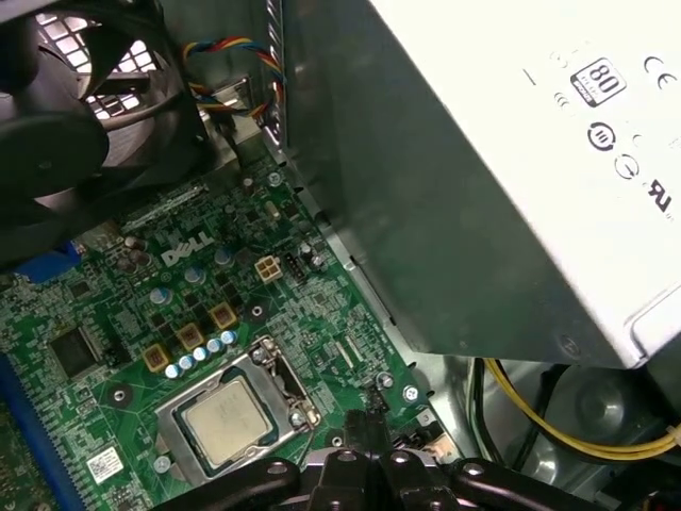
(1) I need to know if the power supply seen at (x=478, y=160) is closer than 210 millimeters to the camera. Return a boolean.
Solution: True
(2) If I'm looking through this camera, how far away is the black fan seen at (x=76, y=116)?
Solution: The camera is 114 millimeters from the black fan seen at (x=76, y=116).
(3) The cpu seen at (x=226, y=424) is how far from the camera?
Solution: Somewhere near 195 millimeters.
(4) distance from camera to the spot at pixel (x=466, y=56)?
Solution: The camera is 89 millimeters from the spot at pixel (x=466, y=56).
